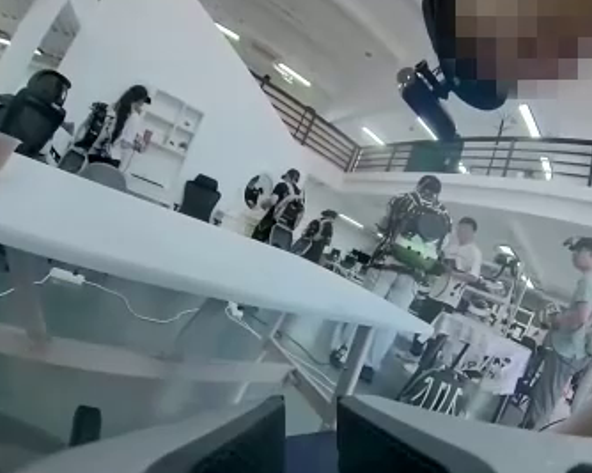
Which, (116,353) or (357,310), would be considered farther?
(116,353)

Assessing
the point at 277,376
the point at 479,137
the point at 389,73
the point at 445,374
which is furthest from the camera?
the point at 389,73

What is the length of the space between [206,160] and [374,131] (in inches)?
151.76

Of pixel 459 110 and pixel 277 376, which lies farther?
pixel 459 110

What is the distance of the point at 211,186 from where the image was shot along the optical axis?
3.409 meters

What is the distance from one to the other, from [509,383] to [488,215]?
2.918 m

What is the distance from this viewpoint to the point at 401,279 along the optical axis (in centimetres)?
165.5

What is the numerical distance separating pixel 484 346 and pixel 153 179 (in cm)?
358.6

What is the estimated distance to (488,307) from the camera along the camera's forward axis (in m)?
2.887

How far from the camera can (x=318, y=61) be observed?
538.7 centimetres

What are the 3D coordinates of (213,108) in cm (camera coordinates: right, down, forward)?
(-105.0, -164.5, 323.8)

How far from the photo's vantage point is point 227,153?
3.492 meters

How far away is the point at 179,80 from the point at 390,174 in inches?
148.22

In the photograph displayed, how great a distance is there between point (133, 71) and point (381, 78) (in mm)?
4501

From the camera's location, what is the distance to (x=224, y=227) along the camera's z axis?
3.433 m

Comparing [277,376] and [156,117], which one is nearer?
[277,376]

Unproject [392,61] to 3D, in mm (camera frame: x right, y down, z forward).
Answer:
(1905, -3610, 4809)

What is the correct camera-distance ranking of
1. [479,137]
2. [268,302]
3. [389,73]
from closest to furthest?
[268,302] < [479,137] < [389,73]

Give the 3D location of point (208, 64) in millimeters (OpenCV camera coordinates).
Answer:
(-1104, -2187, 3053)

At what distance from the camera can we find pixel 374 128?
5.571m

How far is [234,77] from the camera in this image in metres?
3.291

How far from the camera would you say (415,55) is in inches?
171.00

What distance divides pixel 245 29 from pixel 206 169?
3.685 meters
